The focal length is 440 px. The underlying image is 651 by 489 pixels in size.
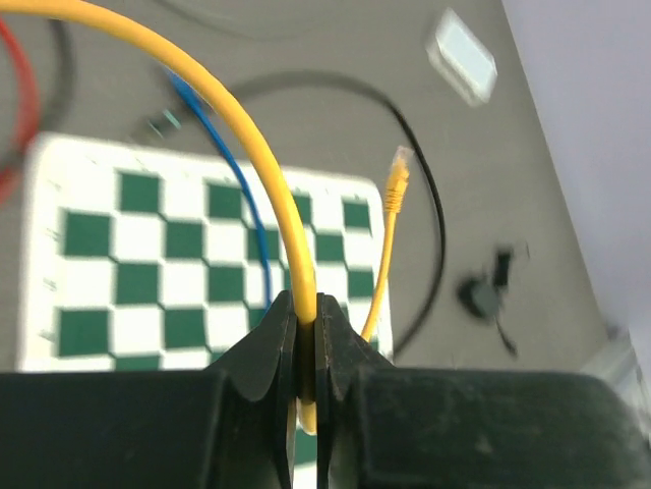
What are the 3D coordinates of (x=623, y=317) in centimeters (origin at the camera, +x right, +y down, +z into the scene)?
(49.6, 12.1, 74.2)

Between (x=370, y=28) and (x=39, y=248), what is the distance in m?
0.45

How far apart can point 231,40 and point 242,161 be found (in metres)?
0.13

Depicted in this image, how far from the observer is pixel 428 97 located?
58.2cm

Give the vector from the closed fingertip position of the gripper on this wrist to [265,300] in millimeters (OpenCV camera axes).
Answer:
(-47, 32, 253)

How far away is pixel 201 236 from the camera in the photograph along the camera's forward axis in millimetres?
380

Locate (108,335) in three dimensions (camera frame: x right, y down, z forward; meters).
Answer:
(-0.165, 0.069, 0.326)

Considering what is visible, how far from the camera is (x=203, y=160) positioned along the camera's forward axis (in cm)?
39.3

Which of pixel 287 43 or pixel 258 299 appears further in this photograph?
pixel 287 43

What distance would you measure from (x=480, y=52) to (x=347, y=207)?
34.1 cm

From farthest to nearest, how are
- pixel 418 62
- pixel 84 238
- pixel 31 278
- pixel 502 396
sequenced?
pixel 418 62 > pixel 84 238 > pixel 31 278 > pixel 502 396

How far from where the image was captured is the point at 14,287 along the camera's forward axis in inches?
11.80

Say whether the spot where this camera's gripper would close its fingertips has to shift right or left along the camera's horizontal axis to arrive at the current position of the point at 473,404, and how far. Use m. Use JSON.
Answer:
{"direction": "right", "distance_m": 0.019}

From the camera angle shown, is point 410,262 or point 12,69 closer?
point 12,69

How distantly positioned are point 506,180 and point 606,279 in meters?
0.28

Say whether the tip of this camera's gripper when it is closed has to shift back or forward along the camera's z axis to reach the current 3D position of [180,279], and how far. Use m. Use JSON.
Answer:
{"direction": "forward", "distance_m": 0.215}

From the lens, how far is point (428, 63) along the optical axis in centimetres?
59.4

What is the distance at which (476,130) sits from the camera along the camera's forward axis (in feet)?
2.06

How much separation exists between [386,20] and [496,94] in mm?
221

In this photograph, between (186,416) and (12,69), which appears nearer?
(186,416)

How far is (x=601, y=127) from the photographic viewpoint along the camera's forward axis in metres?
0.69

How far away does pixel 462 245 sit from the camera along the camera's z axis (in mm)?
569

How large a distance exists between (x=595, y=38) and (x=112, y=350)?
2.527 ft

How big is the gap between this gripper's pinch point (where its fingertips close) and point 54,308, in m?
0.25

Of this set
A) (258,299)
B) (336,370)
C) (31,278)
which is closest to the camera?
(336,370)

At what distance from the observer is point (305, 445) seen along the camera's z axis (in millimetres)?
400

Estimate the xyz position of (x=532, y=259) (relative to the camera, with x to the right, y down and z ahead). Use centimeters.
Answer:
(30.1, 2.1, 64.8)
